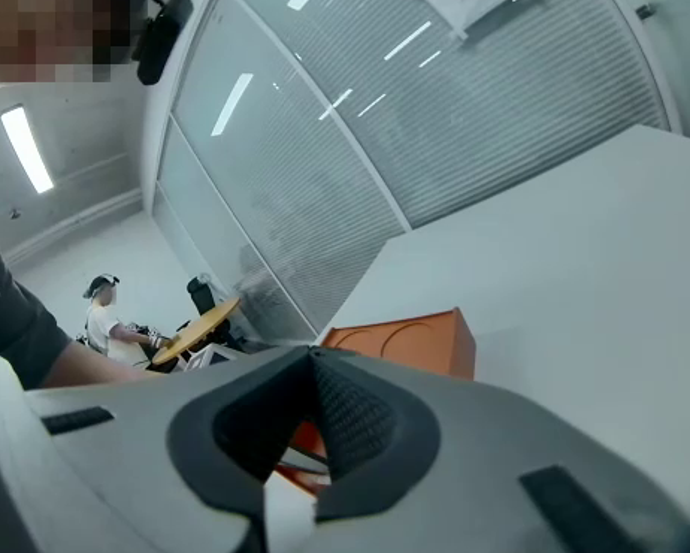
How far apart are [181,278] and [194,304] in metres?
0.518

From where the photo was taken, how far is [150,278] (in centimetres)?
259.9

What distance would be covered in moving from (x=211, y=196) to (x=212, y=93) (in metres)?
0.798

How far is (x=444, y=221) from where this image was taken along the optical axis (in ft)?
2.510

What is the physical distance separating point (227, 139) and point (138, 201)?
2.772m

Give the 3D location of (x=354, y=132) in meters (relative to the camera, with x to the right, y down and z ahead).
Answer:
(0.054, -0.567, 0.782)

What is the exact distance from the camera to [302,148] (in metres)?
0.926

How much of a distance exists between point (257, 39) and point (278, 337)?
2.490 m

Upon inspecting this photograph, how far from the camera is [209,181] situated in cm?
138.7

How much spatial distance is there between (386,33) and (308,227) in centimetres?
96.7

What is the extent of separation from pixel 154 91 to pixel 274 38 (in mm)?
1440

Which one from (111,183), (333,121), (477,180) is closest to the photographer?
(477,180)

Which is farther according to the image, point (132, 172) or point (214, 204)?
point (132, 172)

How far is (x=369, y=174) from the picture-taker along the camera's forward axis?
0.869m

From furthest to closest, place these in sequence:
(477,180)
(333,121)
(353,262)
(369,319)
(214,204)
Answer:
(214,204) > (353,262) > (333,121) > (477,180) > (369,319)

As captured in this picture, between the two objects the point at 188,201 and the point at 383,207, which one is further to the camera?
the point at 188,201

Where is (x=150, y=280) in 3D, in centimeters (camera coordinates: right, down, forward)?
(-283.3, 16.6, 259.8)

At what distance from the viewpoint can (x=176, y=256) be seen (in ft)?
9.297

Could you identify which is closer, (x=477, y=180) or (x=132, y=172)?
(x=477, y=180)

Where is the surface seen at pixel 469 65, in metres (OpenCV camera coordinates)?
(0.423, -0.625, 0.481)

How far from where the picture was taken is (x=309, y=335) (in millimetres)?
1973

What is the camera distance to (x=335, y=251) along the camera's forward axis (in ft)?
4.033

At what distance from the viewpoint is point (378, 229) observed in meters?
1.016
